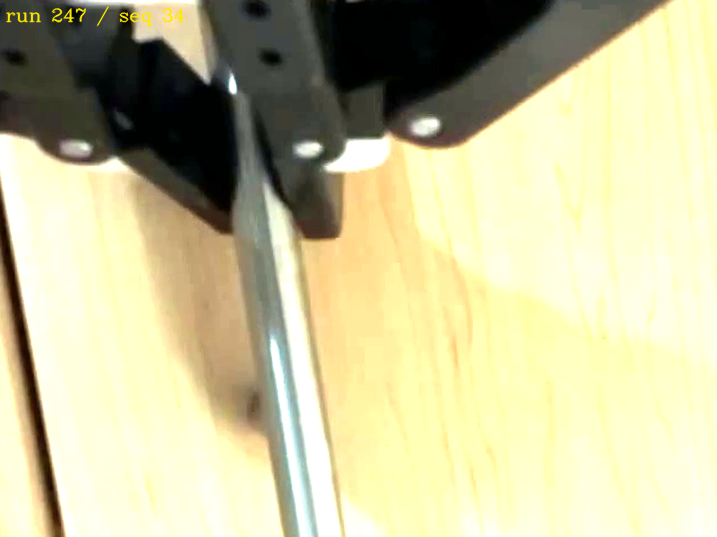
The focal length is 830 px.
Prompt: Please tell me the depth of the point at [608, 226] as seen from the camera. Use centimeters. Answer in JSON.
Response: {"result_cm": 22.4}

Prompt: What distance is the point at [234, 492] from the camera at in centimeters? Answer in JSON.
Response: {"result_cm": 19.8}

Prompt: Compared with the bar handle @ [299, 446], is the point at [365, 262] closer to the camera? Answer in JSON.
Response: {"result": false}

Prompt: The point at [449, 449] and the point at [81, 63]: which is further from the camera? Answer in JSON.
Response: {"result": "point at [449, 449]"}

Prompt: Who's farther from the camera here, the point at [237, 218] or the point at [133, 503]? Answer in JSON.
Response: {"result": "point at [133, 503]"}

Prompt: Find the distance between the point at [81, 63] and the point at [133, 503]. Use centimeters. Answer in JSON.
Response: {"result_cm": 12.0}

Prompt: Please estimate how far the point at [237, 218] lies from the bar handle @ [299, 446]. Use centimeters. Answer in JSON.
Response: {"result_cm": 4.5}

